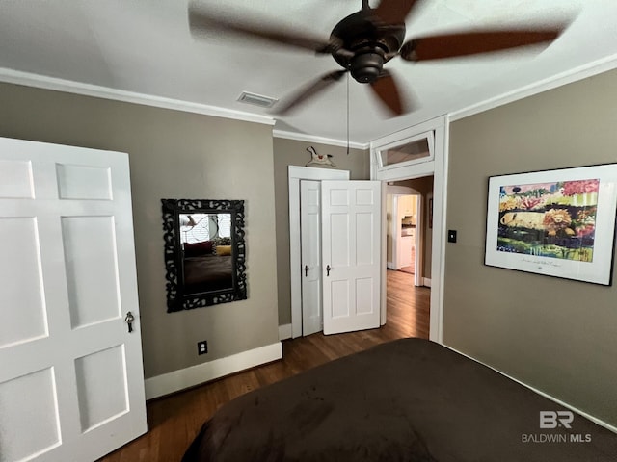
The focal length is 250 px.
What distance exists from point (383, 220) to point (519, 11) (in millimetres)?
2400

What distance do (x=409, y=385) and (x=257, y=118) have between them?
7.92 ft

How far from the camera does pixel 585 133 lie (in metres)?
1.70

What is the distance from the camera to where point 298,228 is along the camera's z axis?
309 centimetres

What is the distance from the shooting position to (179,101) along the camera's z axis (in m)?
2.09

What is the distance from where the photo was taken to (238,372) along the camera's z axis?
248 centimetres

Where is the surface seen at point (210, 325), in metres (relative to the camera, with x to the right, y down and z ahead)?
(-0.90, 0.88, 2.33)

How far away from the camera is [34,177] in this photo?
1373 millimetres

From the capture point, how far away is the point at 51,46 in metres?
1.39

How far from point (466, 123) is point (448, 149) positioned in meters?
0.26

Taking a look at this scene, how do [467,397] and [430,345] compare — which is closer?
[467,397]

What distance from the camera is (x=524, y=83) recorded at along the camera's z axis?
1890 mm

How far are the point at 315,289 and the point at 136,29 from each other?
2.86 metres

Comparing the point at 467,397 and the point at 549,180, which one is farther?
the point at 549,180

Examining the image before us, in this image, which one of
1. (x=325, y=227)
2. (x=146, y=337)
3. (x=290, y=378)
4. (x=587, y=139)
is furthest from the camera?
(x=325, y=227)

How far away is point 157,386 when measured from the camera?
213cm

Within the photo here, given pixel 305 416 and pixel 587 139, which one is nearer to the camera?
pixel 305 416

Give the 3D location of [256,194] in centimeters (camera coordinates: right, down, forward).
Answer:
(-51, -36, 248)

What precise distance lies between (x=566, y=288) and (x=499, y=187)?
0.87 m

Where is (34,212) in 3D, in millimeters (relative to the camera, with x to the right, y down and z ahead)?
(-1497, -103, 1375)

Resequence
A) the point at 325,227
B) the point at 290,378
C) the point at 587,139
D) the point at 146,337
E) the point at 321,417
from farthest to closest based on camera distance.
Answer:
the point at 325,227 → the point at 146,337 → the point at 587,139 → the point at 290,378 → the point at 321,417

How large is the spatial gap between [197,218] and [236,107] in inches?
41.2

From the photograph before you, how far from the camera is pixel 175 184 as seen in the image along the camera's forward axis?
7.00ft
